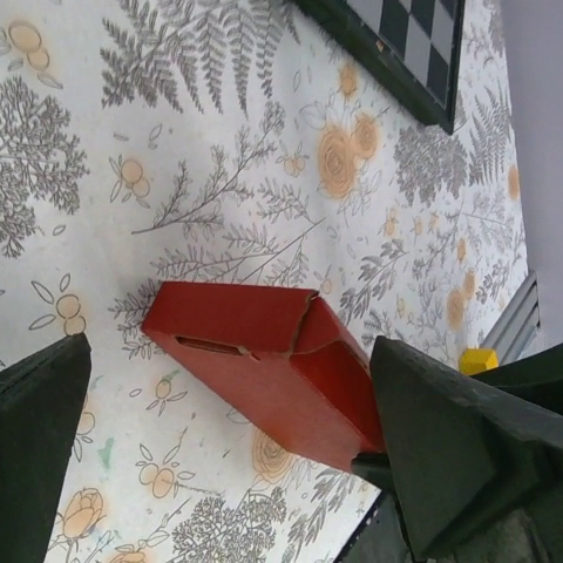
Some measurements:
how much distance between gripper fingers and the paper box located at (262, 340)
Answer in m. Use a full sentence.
The Euclidean distance from the gripper fingertips to the paper box located at (262, 340) is 0.022 m.
